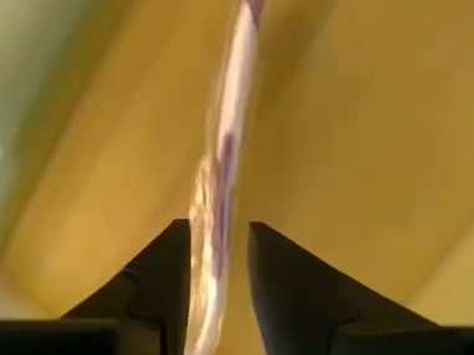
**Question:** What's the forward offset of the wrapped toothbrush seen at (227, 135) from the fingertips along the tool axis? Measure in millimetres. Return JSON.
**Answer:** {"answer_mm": 58}

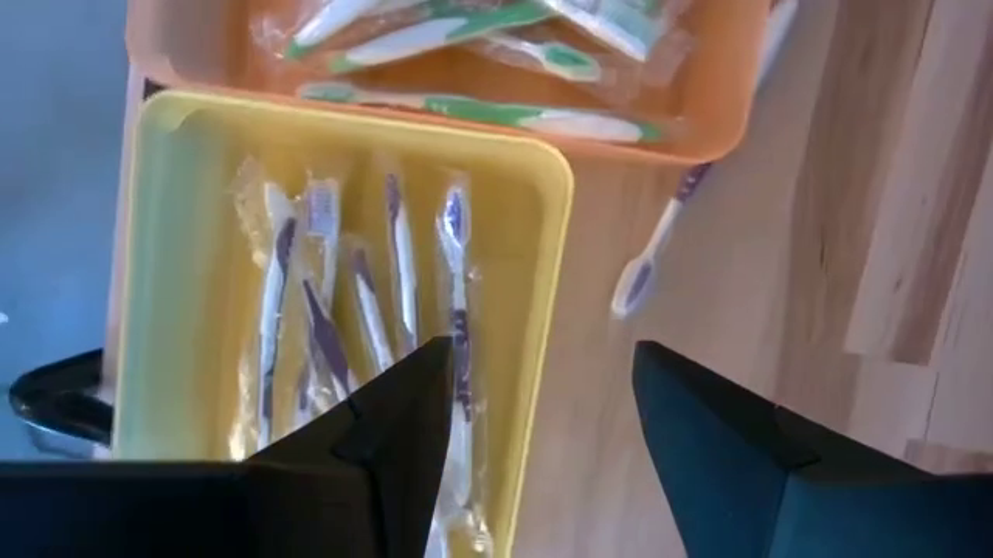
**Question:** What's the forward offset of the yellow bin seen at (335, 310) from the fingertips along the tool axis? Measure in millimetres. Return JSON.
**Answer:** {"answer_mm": 145}

